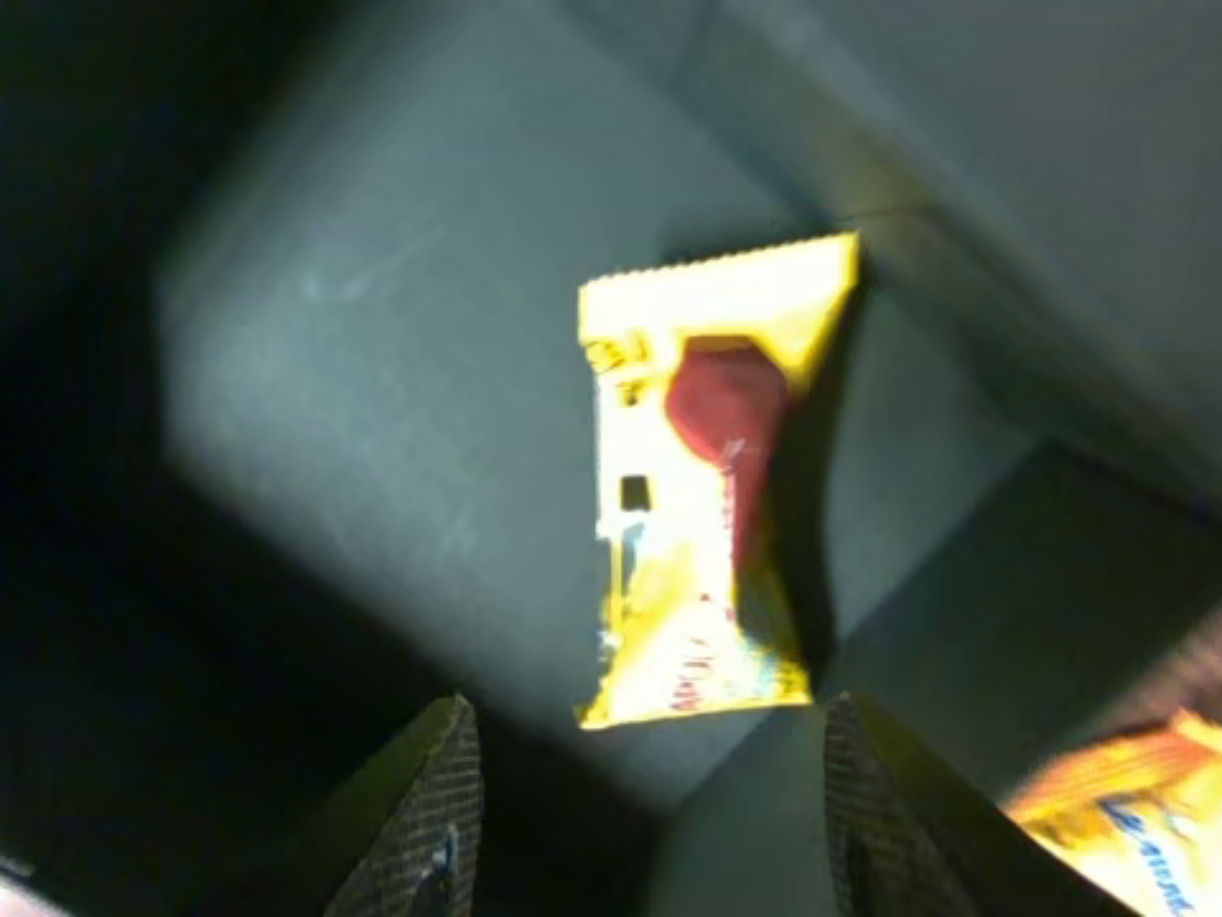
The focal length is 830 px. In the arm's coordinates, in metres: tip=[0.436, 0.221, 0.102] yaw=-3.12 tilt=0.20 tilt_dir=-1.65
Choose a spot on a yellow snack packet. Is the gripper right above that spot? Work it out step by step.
Yellow snack packet: at (703, 332)
Where the gripper would land: (635, 519)
Gap right in the picture ≈ 0.014 m
Gap up in the picture ≈ 0.041 m
Picture right, in the arm's axes = (cos(yaw), sin(yaw)) = (cos(-3.12), sin(-3.12)) = (-1.000, -0.022)
Picture up, in the arm's axes = (-sin(yaw), cos(yaw)) = (0.022, -1.000)
Move = gap right × picture right + gap up × picture up = 0.014 × (-1.000, -0.022) + 0.041 × (0.022, -1.000) = (-0.013, -0.041) m
New position = tip + move = (0.436, 0.221) + (-0.013, -0.041) = (0.423, 0.180) m
Distance to move = √((-0.013)² + (-0.041)²) = 0.043 m
Lined up (within 0.02 m)? 0.043 ≥ 0.02, so no
